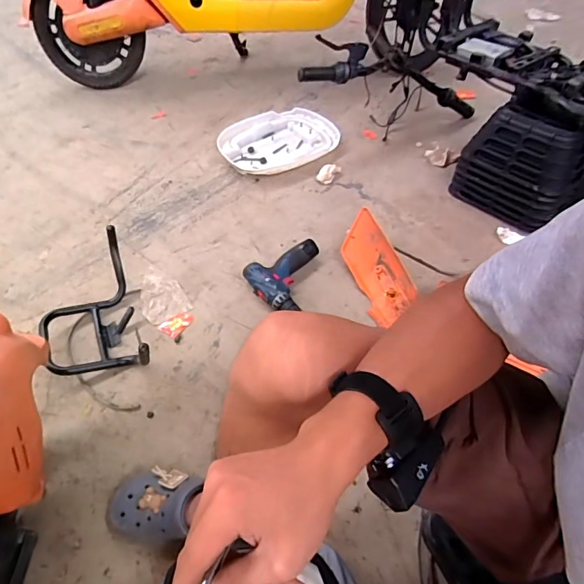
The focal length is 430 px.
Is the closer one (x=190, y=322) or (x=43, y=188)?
(x=190, y=322)

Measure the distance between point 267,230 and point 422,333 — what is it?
2.524 feet

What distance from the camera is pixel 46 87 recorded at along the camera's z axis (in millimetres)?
1492

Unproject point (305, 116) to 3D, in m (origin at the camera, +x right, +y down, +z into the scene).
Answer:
(0.035, -0.538, 1.351)

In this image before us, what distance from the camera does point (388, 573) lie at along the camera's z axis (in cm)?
63.2

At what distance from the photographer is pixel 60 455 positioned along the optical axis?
0.717 metres

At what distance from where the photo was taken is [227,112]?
1.399 m

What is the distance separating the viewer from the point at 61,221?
1.072m

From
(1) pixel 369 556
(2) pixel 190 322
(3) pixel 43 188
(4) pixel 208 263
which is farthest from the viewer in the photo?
(3) pixel 43 188

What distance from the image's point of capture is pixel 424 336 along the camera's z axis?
13.87 inches

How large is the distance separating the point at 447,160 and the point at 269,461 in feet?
3.841

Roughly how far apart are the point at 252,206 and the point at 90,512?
2.579ft

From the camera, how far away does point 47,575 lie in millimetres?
603

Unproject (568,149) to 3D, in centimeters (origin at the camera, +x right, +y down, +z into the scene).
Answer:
(57.7, -29.8, 97.6)

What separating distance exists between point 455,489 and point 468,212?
0.880m

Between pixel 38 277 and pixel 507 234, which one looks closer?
pixel 38 277

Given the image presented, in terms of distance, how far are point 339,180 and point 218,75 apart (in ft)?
2.389

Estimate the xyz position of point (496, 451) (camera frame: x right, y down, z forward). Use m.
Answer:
(0.174, 0.137, 0.381)

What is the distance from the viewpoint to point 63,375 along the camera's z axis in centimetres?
79.7

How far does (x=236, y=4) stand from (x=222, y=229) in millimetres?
756

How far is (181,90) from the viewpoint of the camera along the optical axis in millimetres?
1500

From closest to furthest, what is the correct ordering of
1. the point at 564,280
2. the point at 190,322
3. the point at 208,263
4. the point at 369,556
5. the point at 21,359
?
1. the point at 564,280
2. the point at 21,359
3. the point at 369,556
4. the point at 190,322
5. the point at 208,263

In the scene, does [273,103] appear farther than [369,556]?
Yes
